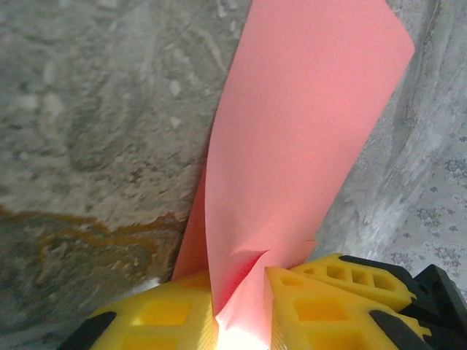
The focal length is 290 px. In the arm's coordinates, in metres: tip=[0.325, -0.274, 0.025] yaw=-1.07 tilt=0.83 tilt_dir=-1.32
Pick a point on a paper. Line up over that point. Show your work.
Paper: pixel (318, 65)
Spot straight below the gripper: (224, 269)
Offset right in the image ≈ 0.041 m
Offset up in the image ≈ 0.058 m
Image right, in the arm's axes = (cos(yaw), sin(yaw)) = (cos(-1.07), sin(-1.07)) = (0.480, -0.877)
Image up, in the arm's axes = (-sin(yaw), cos(yaw)) = (0.877, 0.480)
Move = offset right × image right + offset up × image up = 0.041 × (0.480, -0.877) + 0.058 × (0.877, 0.480) = (0.071, -0.008) m
New position = tip + move = (0.325, -0.274) + (0.071, -0.008) = (0.396, -0.282) m
Length of the move = √(0.071² + (-0.008)²) = 0.071 m
Already lined up (within 0.02 m)? 0.071 ≥ 0.02, so no
